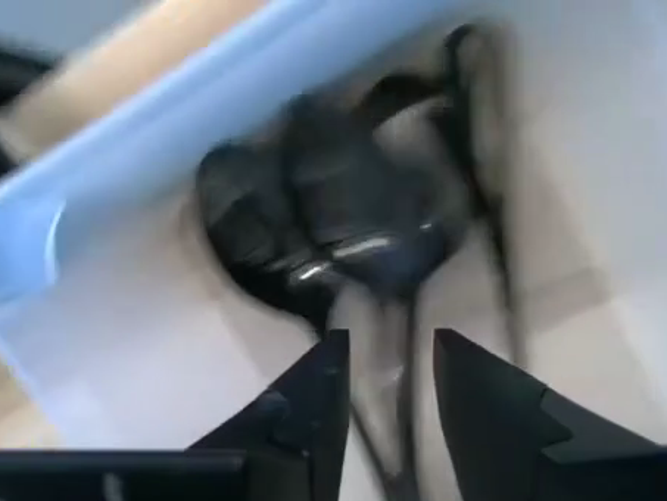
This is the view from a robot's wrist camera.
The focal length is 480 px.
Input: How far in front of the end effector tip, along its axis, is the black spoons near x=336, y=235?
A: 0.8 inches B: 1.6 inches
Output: A: 0.8 inches
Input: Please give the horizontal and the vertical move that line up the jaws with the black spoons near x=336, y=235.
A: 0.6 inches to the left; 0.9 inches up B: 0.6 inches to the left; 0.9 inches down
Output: A: 0.6 inches to the left; 0.9 inches up
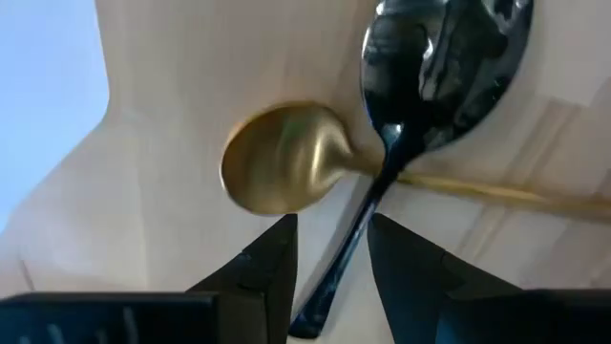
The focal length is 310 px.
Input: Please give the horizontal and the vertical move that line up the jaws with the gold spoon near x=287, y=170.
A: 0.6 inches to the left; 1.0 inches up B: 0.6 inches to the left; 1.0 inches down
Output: A: 0.6 inches to the left; 1.0 inches up
